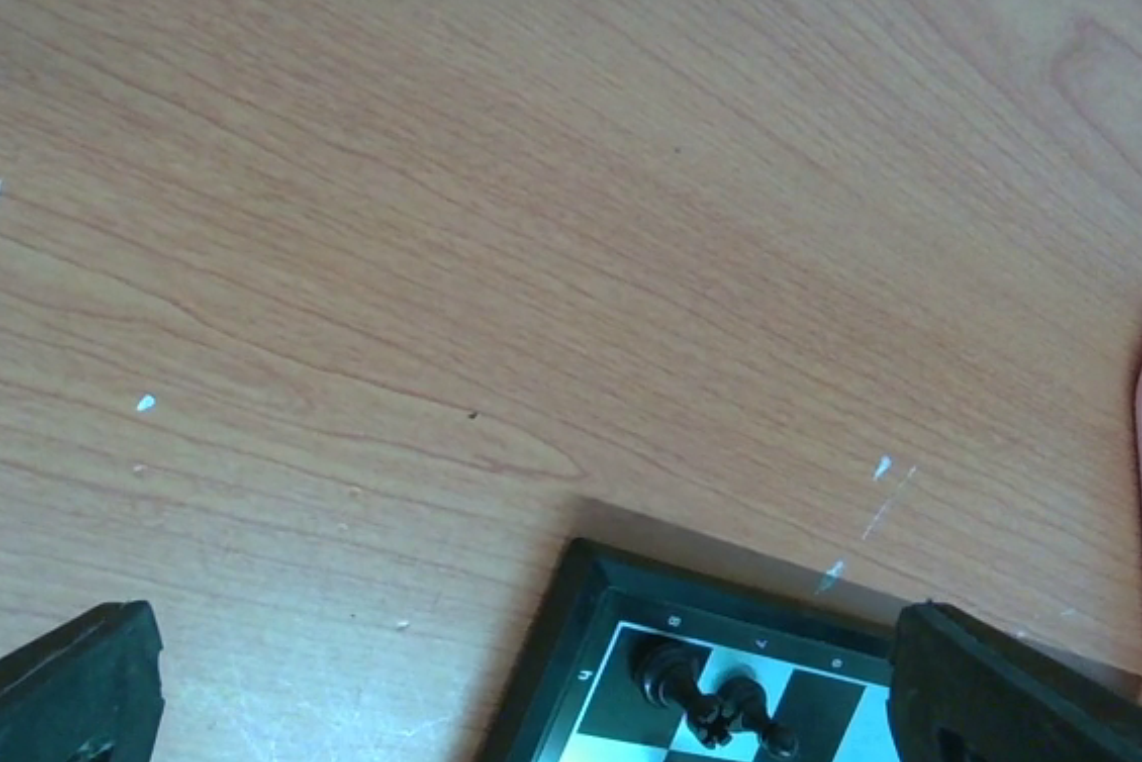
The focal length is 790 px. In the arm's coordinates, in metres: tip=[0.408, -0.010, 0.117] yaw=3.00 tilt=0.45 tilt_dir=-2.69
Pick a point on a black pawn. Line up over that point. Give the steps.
Black pawn: at (777, 736)
Spot straight below the gripper: (367, 436)
Gap right in the image ≈ 0.098 m
Gap up in the image ≈ -0.083 m
Image right, in the arm's axes = (cos(yaw), sin(yaw)) = (cos(3.00), sin(3.00)) = (-0.990, 0.141)
Image up, in the arm's axes = (-sin(yaw), cos(yaw)) = (-0.141, -0.990)
Move = gap right × image right + gap up × image up = 0.098 × (-0.990, 0.141) + (-0.083) × (-0.141, -0.990) = (-0.085, 0.096) m
Target = tip + move = (0.408, -0.010) + (-0.085, 0.096) = (0.323, 0.086) m
Length of the move = √((-0.085)² + 0.096²) = 0.128 m
Lined up already (within 0.02 m)? 0.128 ≥ 0.02, so no
